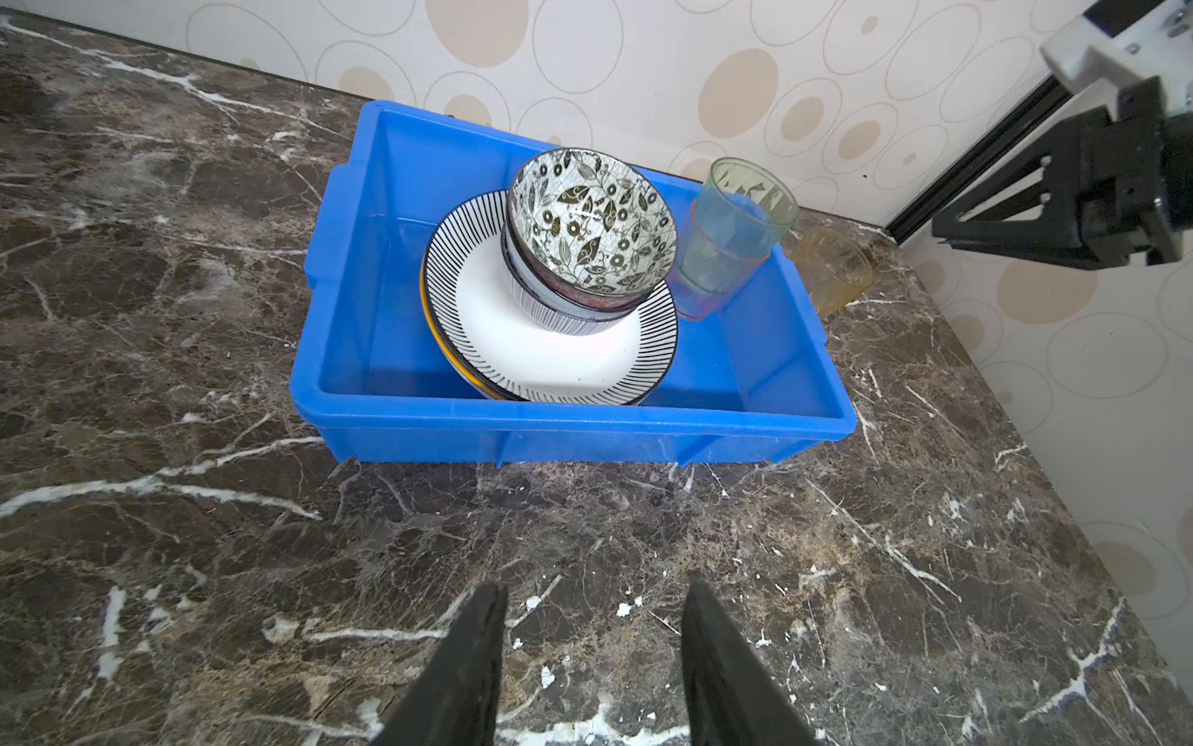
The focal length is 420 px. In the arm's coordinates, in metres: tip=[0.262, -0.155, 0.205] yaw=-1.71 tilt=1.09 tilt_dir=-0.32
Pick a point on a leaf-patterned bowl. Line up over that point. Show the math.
Leaf-patterned bowl: at (594, 237)
Spot straight below the gripper: (475, 656)
Gap right in the picture ≈ 0.042 m
Gap up in the picture ≈ 0.257 m
Picture right, in the arm's axes = (cos(yaw), sin(yaw)) = (cos(-1.71), sin(-1.71)) = (-0.139, -0.990)
Picture up, in the arm's axes = (-sin(yaw), cos(yaw)) = (0.990, -0.139)
Move = gap right × picture right + gap up × picture up = 0.042 × (-0.139, -0.990) + 0.257 × (0.990, -0.139) = (0.249, -0.077) m
Goal = tip + move = (0.262, -0.155) + (0.249, -0.077) = (0.511, -0.232) m
Distance to move = √(0.249² + (-0.077)²) = 0.261 m
Lined up already (within 0.02 m)? 0.261 ≥ 0.02, so no
